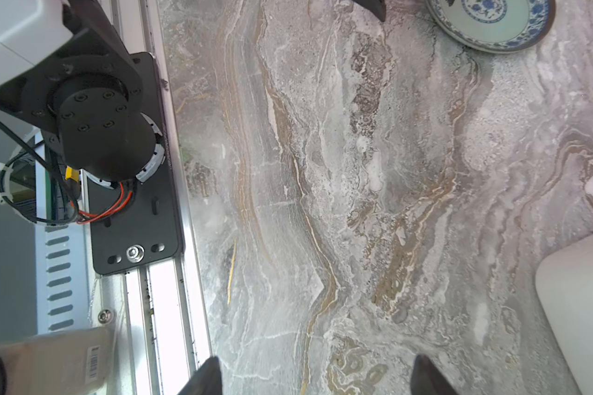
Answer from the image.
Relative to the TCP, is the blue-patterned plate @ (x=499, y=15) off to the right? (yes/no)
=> Yes.
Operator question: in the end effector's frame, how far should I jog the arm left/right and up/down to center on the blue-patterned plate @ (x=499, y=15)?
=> It's 218 mm to the right and 98 mm up in the gripper's frame.
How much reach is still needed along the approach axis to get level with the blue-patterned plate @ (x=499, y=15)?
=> 347 mm along the approach axis.
